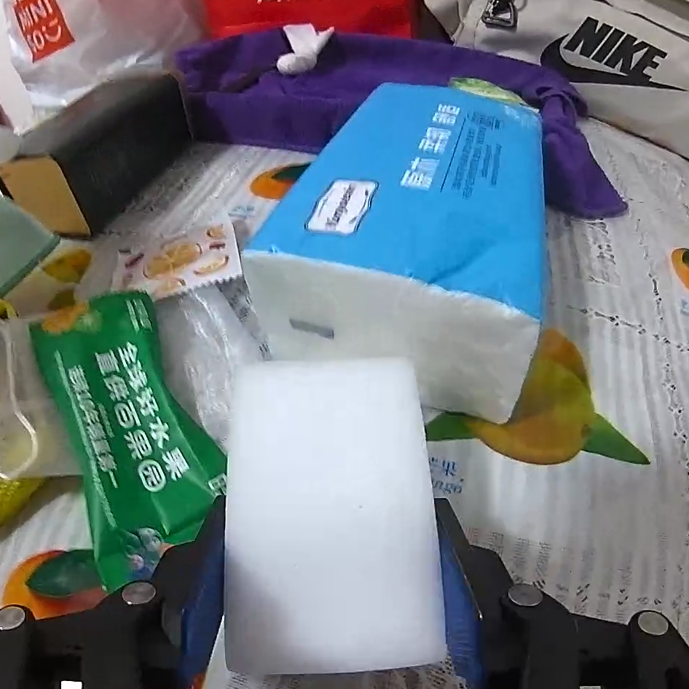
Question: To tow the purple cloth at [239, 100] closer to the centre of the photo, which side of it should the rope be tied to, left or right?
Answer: right

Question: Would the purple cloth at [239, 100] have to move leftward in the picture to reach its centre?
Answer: no

